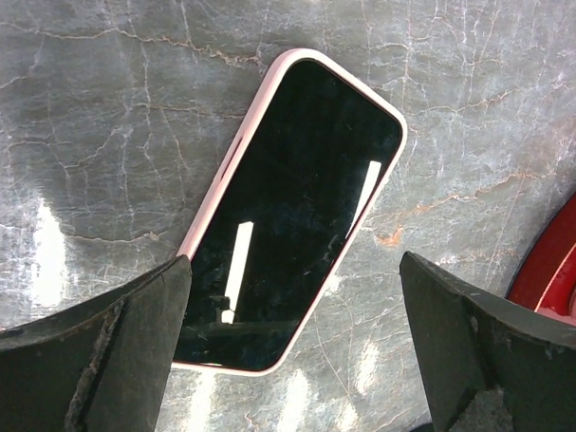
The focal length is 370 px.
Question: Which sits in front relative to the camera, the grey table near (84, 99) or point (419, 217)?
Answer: The closer one is the grey table near (84, 99).

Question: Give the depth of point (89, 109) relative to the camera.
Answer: Roughly 13.0 centimetres.

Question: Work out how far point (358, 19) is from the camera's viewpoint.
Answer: It's roughly 15.8 centimetres from the lens.

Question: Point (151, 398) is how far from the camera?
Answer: 11.3 centimetres.

